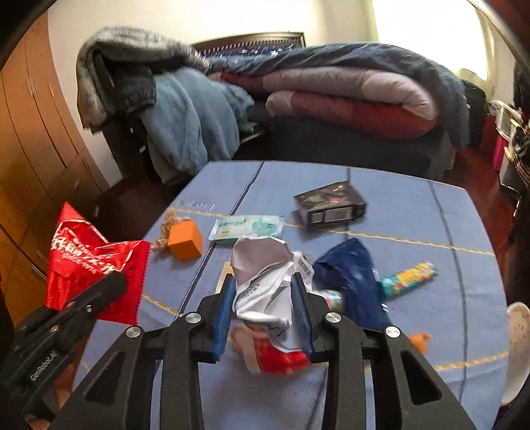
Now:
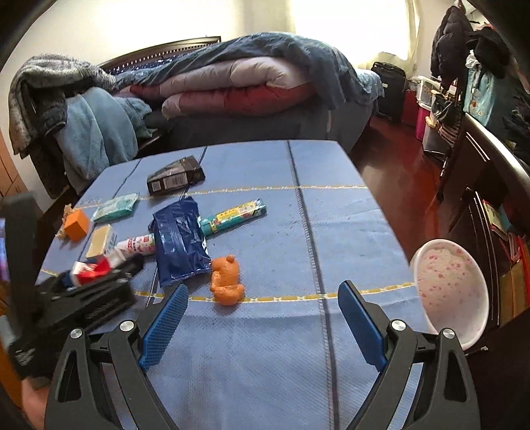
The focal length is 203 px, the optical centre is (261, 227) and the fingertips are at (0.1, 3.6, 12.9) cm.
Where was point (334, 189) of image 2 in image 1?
[476, 254]
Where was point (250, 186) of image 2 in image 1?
[415, 239]
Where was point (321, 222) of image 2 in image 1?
[470, 292]
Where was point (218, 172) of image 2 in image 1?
[372, 208]
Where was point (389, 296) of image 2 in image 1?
[495, 363]
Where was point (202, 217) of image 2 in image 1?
[381, 274]
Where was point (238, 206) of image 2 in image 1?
[414, 266]
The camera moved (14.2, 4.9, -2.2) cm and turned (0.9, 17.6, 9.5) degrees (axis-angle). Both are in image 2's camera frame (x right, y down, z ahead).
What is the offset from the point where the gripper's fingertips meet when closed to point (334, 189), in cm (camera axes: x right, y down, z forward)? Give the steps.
Same point in image 1: (476, 254)
Lens distortion: too large to triangulate
Depth ~ 26.6 cm
Right of the camera ~ 10.1 cm
Down from the camera ~ -5.3 cm
Offset = (right, down, depth) - fingertips = (10.1, -5.3, 26.6) - (0.1, 3.6, 12.9) = (10.0, -8.9, 13.7) cm
Is that point where the fingertips would close? no
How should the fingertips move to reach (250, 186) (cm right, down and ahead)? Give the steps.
Same point in image 1: (415, 239)
Lens distortion: too large to triangulate
Depth ~ 28.0 cm
Right of the camera = (x - centre x) * depth / focal length = (250 - 261) * 28.0 / 203 = -1.5 cm
Down from the camera = (y - centre y) * depth / focal length = (186 - 227) * 28.0 / 203 = -5.7 cm
Offset = (right, down, depth) - fingertips = (-1.5, -5.7, 28.0) - (0.1, 3.6, 12.9) = (-1.6, -9.3, 15.1) cm
Is that point where the fingertips would close? no
